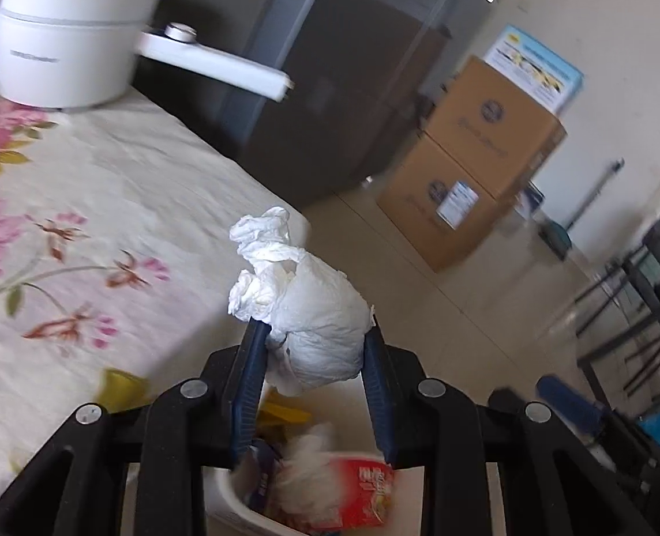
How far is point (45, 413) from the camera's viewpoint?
0.143m

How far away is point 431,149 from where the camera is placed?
101.8cm

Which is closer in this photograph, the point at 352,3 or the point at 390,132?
the point at 352,3

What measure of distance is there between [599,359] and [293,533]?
1555mm

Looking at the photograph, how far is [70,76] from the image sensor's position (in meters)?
0.273

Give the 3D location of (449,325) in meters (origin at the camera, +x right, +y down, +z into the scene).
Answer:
(0.331, 0.165, 0.946)

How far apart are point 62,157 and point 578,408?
1.591 feet

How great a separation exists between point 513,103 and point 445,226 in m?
0.426

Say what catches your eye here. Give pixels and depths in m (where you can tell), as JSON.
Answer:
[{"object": "flowery tablecloth", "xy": [2, 227]}, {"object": "scrunched white tissue ball", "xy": [314, 315], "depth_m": 0.111}, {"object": "white trash bin", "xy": [261, 522], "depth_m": 0.209}]

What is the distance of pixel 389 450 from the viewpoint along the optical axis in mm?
72

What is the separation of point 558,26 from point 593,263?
5.733ft

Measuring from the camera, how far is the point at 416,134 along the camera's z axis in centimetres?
127.0

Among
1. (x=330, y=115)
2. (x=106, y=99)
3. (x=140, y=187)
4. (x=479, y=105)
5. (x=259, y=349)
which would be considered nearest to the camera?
(x=259, y=349)

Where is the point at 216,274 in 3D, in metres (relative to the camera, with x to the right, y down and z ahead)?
(-0.093, 0.006, 0.282)

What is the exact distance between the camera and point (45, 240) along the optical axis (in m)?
0.211

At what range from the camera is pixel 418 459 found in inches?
2.72

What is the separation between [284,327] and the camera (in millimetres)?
112

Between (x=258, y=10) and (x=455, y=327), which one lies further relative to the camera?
(x=455, y=327)
